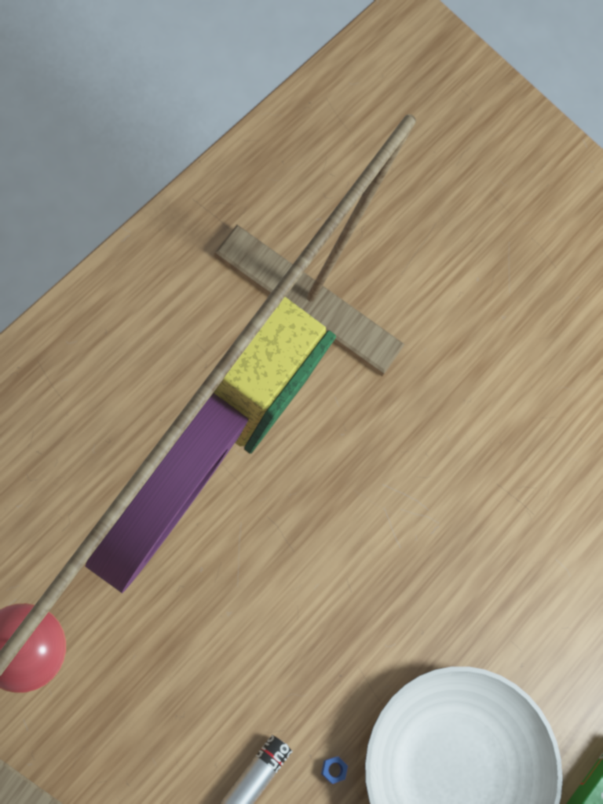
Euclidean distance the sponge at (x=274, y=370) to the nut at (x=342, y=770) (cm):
35.1
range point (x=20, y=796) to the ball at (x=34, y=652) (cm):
27.6
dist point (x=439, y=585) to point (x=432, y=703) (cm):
8.7
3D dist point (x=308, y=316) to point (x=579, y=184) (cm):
46.3
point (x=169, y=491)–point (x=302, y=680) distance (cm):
31.7
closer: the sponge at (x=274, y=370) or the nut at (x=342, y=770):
sponge
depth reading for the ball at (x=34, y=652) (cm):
57.3
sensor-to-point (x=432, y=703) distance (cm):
87.3
